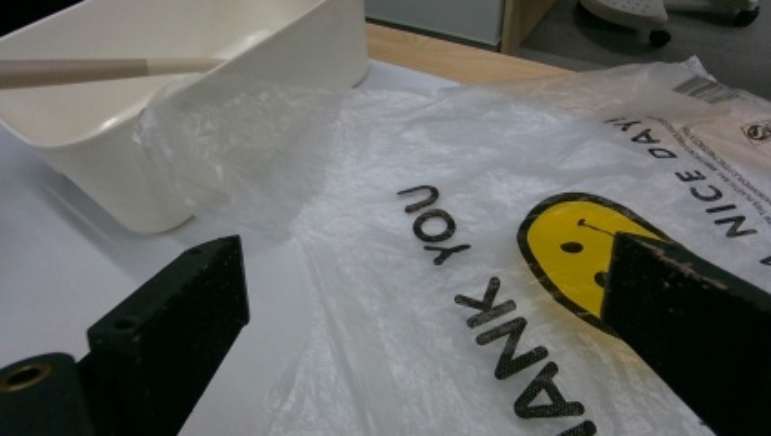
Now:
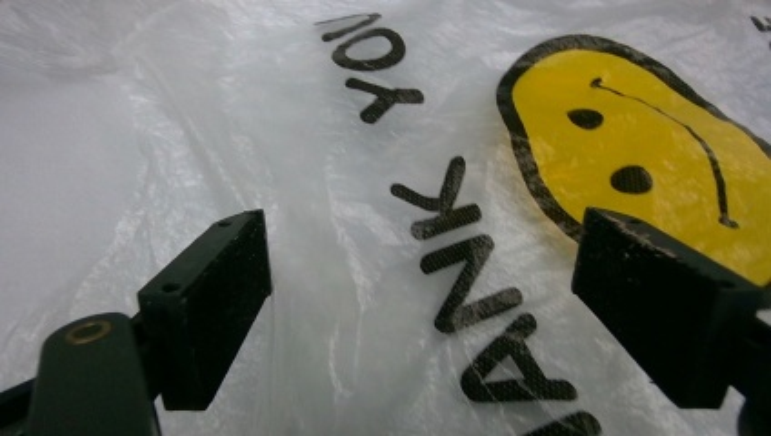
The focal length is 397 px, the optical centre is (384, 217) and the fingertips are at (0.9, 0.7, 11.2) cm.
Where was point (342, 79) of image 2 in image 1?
[421, 245]
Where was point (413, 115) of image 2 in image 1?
[464, 255]
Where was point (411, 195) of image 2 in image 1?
[468, 301]
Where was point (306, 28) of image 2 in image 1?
[392, 197]
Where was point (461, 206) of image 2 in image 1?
[500, 303]
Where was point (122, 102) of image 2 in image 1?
[299, 258]
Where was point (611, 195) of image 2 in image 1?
[597, 288]
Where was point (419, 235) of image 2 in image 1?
[473, 324]
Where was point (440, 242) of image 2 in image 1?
[489, 326]
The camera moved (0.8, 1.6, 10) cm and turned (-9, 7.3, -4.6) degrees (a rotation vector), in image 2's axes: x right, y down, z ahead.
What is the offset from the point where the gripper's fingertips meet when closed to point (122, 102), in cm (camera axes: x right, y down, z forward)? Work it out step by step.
Same point in image 1: (299, 258)
Lens distortion: small
With the camera's turn undone = (299, 258) rotated by (9, -7.3, 4.6) degrees = (244, 187)
Shift in x = 244 − 122 = 122 px
Pixels from centre = 244 − 384 = -140 px
Depth = (focal length × move right − pixels from centre × move ahead) / shift = (397 × 0.8 − (-140) × 10) / 122 = (317.6 − (-1400)) / 122 = 1717.6 / 122 = 14.1 cm
Right of the camera = (x − centre x) × depth / focal length = (122 − 384) × 14.1 / 397 = -9.3 cm
Down from the camera = (y − centre y) × depth / focal length = (102 − 217) × 14.1 / 397 = -4.1 cm
From the fingertips = (right, down, depth) − fingertips = (-9.3, -4.1, 14.1) − (0.9, 0.7, 11.2) = (-10.2, -4.8, 2.9) cm
Between the fingers? no
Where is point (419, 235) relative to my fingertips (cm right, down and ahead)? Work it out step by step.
Same point in image 1: (473, 324)
Lens distortion: small, but the parallax is too slight for a reliable depth
Estimated depth ≈ 12.4 cm
Right of the camera = (x − centre x) × depth / focal length = (419 − 384) × 12.4 / 397 = 1.1 cm
Down from the camera = (y − centre y) × depth / focal length = (235 − 217) × 12.4 / 397 = 0.6 cm
From the fingertips = (right, down, depth) − fingertips = (1.1, 0.6, 12.4) − (0.9, 0.7, 11.2) = (0.2, -0.1, 1.2) cm
Between the fingers? maybe
